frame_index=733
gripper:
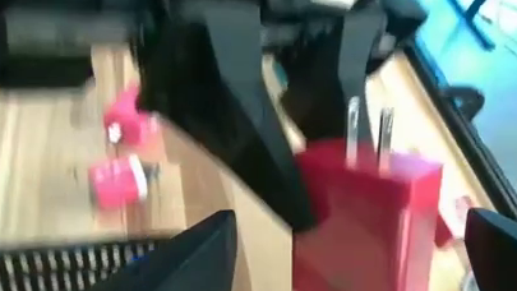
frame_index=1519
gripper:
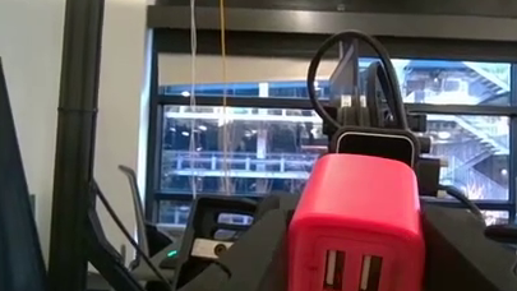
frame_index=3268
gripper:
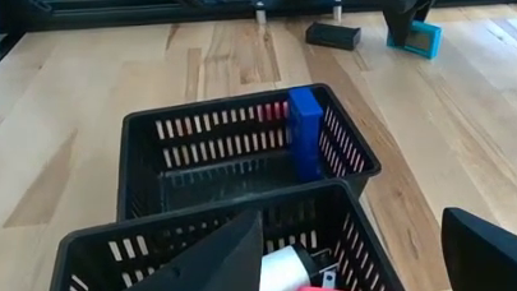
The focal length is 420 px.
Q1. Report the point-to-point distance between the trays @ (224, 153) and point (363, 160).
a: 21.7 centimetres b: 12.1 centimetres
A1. b

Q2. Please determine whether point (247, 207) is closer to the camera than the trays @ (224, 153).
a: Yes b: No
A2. a

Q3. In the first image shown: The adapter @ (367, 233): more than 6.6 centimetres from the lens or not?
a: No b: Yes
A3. b

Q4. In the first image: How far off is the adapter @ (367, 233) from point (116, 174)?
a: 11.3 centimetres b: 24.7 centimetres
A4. b

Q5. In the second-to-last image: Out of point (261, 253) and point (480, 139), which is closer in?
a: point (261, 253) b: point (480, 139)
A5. a

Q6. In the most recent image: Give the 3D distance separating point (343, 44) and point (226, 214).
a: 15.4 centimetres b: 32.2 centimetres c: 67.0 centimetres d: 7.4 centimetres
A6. b

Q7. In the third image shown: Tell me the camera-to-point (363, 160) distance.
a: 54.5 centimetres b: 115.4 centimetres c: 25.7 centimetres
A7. c

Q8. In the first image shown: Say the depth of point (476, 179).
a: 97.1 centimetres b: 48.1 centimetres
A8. b

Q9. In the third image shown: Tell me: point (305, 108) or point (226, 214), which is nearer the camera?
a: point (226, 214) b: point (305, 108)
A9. a

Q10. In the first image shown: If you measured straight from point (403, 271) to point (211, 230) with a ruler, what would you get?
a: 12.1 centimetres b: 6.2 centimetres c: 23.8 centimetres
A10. b

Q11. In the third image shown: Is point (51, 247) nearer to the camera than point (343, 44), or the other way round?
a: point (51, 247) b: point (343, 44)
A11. a

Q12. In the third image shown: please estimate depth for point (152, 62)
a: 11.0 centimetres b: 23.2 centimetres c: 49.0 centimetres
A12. c

